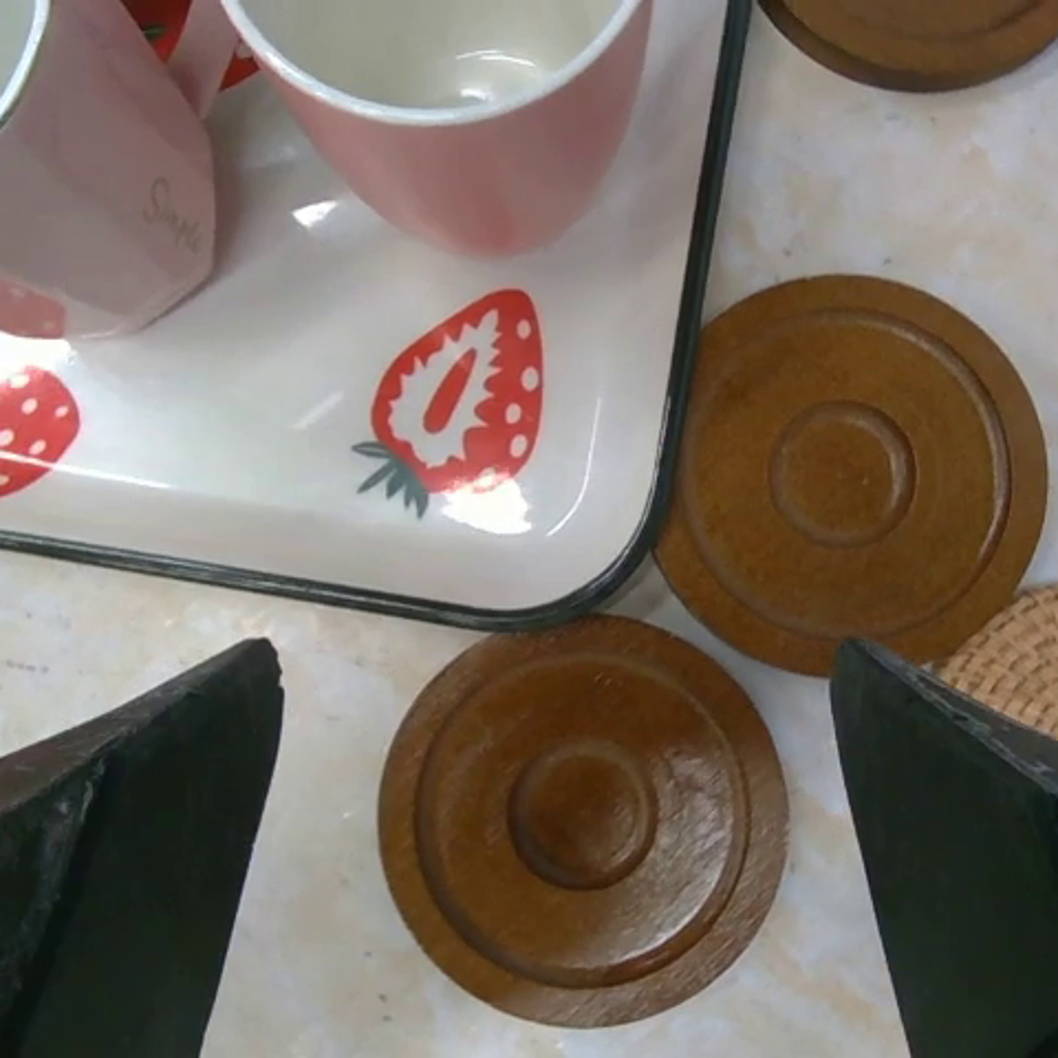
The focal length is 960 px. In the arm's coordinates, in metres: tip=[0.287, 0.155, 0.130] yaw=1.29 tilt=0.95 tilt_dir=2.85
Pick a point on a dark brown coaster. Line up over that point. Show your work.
Dark brown coaster: pixel (583, 794)
Spot straight below the gripper: (554, 645)
Offset right in the picture ≈ 0.008 m
Offset up in the picture ≈ -0.040 m
Picture right, in the arm's axes = (cos(yaw), sin(yaw)) = (cos(1.29), sin(1.29)) = (0.277, 0.961)
Picture up, in the arm's axes = (-sin(yaw), cos(yaw)) = (-0.961, 0.277)
Move = offset right × picture right + offset up × picture up = 0.008 × (0.277, 0.961) + (-0.040) × (-0.961, 0.277) = (0.041, -0.003) m
Goal = tip + move = (0.287, 0.155) + (0.041, -0.003) = (0.328, 0.152) m
Length of the move = √(0.041² + (-0.003)²) = 0.041 m
Lined up before moving (within 0.02 m)? 0.041 ≥ 0.02, so no
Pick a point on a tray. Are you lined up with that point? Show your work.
Tray: pixel (192, 435)
Spot straight below the gripper: (554, 645)
Offset right in the picture ≈ -0.102 m
Offset up in the picture ≈ 0.059 m
Picture right, in the arm's axes = (cos(yaw), sin(yaw)) = (cos(1.29), sin(1.29)) = (0.277, 0.961)
Picture up, in the arm's axes = (-sin(yaw), cos(yaw)) = (-0.961, 0.277)
Move = offset right × picture right + offset up × picture up = -0.102 × (0.277, 0.961) + 0.059 × (-0.961, 0.277) = (-0.085, -0.082) m
Goal = tip + move = (0.287, 0.155) + (-0.085, -0.082) = (0.202, 0.073) m
Length of the move = √((-0.085)² + (-0.082)²) = 0.118 m
Lined up (within 0.02 m)? 0.118 ≥ 0.02, so no
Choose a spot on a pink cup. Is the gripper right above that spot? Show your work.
Pink cup: pixel (479, 60)
Spot straight below the gripper: (554, 645)
Offset right in the picture ≈ -0.022 m
Offset up in the picture ≈ 0.167 m
Picture right, in the arm's axes = (cos(yaw), sin(yaw)) = (cos(1.29), sin(1.29)) = (0.277, 0.961)
Picture up, in the arm's axes = (-sin(yaw), cos(yaw)) = (-0.961, 0.277)
Move = offset right × picture right + offset up × picture up = -0.022 × (0.277, 0.961) + 0.167 × (-0.961, 0.277) = (-0.167, 0.025) m
Goal = tip + move = (0.287, 0.155) + (-0.167, 0.025) = (0.120, 0.180) m
Length of the move = √((-0.167)² + 0.025²) = 0.169 m
Lined up (within 0.02 m)? 0.169 ≥ 0.02, so no
